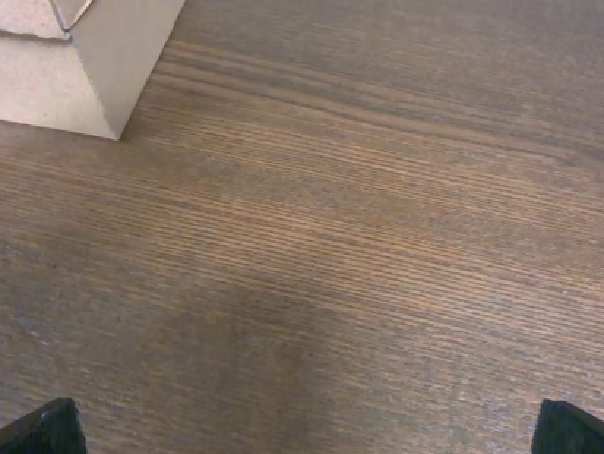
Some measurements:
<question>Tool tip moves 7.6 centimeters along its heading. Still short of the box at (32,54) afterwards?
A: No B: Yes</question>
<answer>B: Yes</answer>
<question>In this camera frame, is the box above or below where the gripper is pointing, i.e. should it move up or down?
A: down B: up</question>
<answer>B: up</answer>
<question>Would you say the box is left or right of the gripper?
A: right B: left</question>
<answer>B: left</answer>
